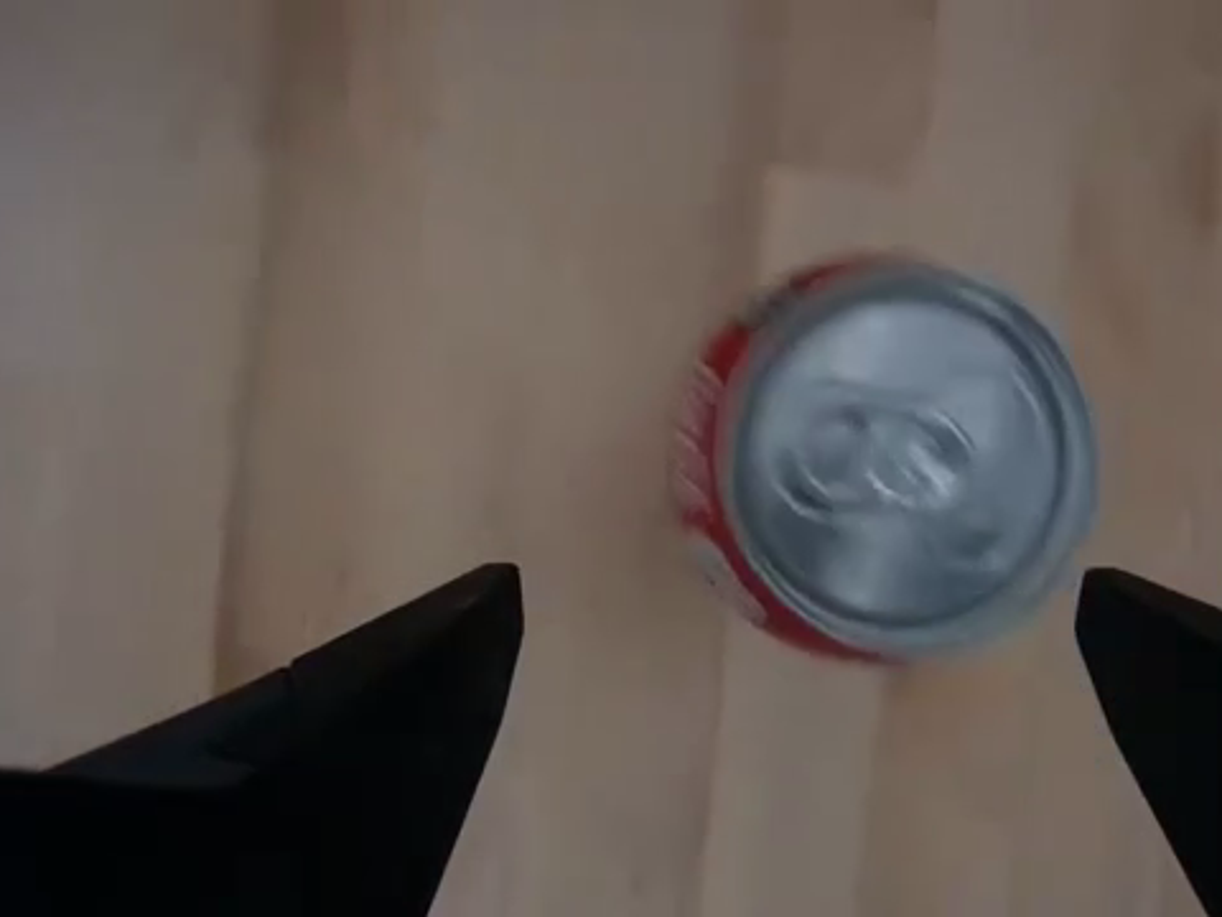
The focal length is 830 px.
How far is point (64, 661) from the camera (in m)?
0.219
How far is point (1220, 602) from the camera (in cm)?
25.0
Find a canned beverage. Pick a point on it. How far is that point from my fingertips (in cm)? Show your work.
Where the fingertips would meet: at (810, 610), depth: about 11.0 cm
Canned beverage: at (884, 457), depth: about 11.8 cm
Forward = object depth - fingertip depth = 11.8 - 11.0 = 0.8 cm
Right of the fingertips: about 1.1 cm
Down from the fingertips: about -2.0 cm
Total distance = sqrt(forward^2 + right^2 + down^2) = sqrt(0.8^2 + 1.1^2 + (-2.0)^2) = 2.4 cm
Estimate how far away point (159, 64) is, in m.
0.223
